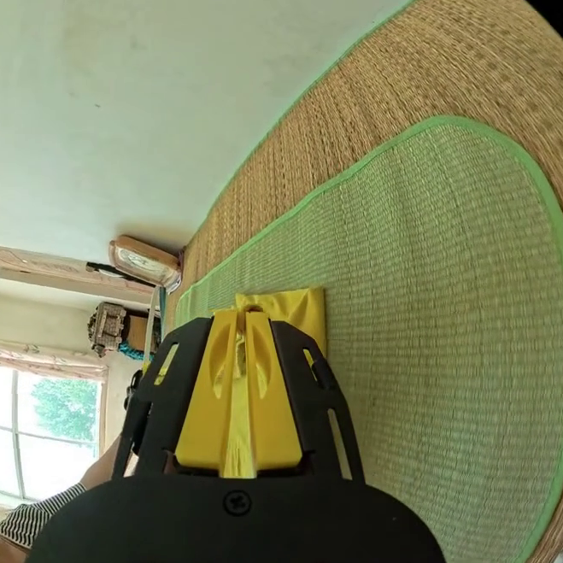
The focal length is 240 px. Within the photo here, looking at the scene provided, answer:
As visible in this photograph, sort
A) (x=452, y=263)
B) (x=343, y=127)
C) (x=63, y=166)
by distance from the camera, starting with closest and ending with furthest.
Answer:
(x=452, y=263)
(x=343, y=127)
(x=63, y=166)

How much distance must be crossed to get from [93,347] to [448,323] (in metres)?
2.68

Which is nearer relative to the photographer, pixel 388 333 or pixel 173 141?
pixel 388 333

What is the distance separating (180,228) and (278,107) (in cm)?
60.4

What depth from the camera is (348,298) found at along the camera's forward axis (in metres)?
0.25

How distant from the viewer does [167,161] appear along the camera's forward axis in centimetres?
54.9

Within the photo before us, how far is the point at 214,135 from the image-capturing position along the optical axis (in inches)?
19.36

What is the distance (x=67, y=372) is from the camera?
203.4 cm

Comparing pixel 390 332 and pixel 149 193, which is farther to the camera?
pixel 149 193

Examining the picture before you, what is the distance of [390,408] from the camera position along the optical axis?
0.578 ft

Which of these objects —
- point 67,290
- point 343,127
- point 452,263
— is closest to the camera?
point 452,263

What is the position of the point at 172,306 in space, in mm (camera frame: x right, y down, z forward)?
(-539, 113, 1098)

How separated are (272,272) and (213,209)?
46.5 centimetres

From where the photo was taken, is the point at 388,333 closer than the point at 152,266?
Yes

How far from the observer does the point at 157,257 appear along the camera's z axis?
93.8 centimetres

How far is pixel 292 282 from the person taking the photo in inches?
13.39

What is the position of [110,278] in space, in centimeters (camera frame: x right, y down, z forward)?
(-134.2, -7.1, 159.3)

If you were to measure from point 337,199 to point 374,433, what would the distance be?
257 millimetres

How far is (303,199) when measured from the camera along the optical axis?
350 millimetres

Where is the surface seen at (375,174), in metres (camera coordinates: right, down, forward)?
(0.105, -0.118, 0.246)

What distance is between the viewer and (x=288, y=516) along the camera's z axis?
0.04m

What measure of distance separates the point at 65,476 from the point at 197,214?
405.7 cm

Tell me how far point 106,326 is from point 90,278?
0.63 metres
